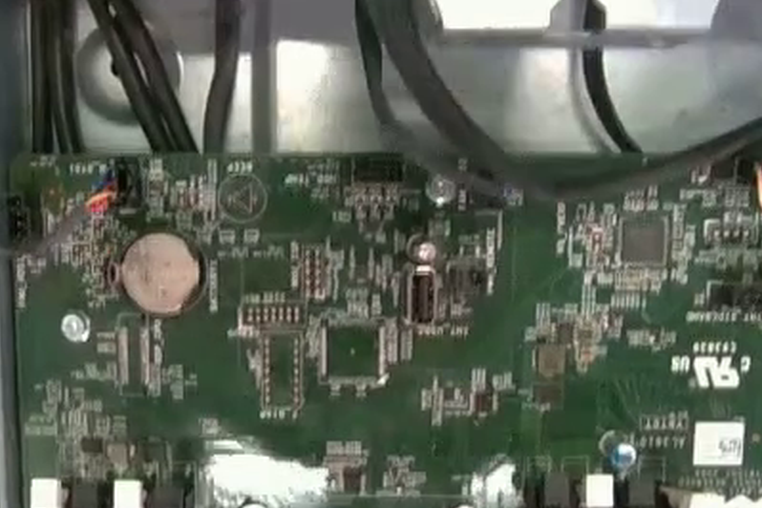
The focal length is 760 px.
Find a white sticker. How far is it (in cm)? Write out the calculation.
Position in the image: (717, 438)
Opposite edges: (694, 444), (743, 444)
Size in pixels = 743 - 694 = 49 px
True size ≈ 1.3 cm
Distance = focal length × true size / size in pixels = 760 × 1.3 / 49 = 20.2 cm
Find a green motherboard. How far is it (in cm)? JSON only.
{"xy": [356, 346], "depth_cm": 19.7}
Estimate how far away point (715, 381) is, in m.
0.196
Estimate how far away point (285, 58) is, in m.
0.204
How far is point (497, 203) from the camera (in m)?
0.193
